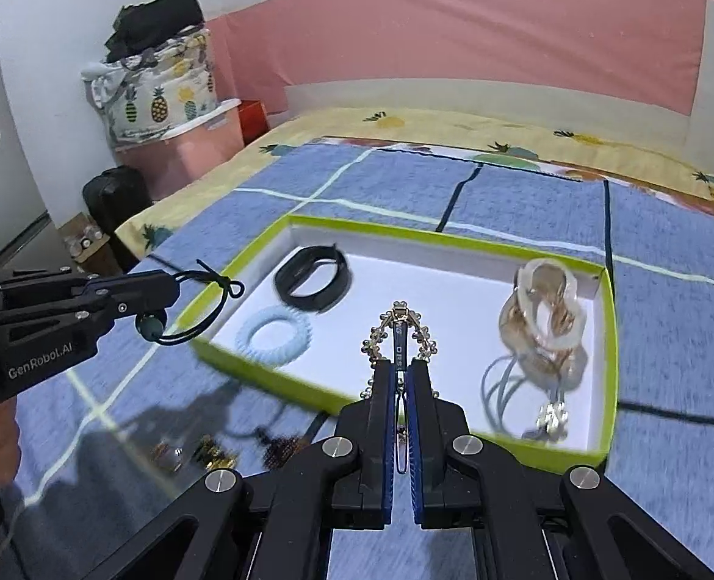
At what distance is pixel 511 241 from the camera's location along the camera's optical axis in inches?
12.46

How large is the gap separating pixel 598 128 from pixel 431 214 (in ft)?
3.75

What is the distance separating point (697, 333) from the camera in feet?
0.66

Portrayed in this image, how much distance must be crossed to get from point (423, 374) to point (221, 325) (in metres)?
0.21

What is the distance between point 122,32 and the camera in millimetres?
940

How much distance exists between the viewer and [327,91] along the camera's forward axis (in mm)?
1530

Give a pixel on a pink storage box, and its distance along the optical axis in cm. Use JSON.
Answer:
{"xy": [185, 154], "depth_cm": 125.3}

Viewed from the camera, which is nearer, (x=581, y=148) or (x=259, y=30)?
(x=581, y=148)

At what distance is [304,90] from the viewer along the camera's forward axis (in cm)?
158.5

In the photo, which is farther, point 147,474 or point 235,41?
point 235,41

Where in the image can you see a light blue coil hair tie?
(273, 335)

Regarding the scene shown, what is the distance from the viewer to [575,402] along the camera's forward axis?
7.56 inches

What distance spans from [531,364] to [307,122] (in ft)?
4.99

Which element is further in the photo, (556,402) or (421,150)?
(421,150)

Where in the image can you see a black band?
(314,279)

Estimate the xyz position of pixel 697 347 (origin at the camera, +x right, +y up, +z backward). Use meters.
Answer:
(0.253, -0.047, -0.193)

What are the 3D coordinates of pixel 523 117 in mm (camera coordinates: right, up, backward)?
(599, 637, -1179)

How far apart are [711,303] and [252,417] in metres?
0.38

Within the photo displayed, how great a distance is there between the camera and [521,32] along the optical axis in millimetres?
968

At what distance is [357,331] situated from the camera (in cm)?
26.2
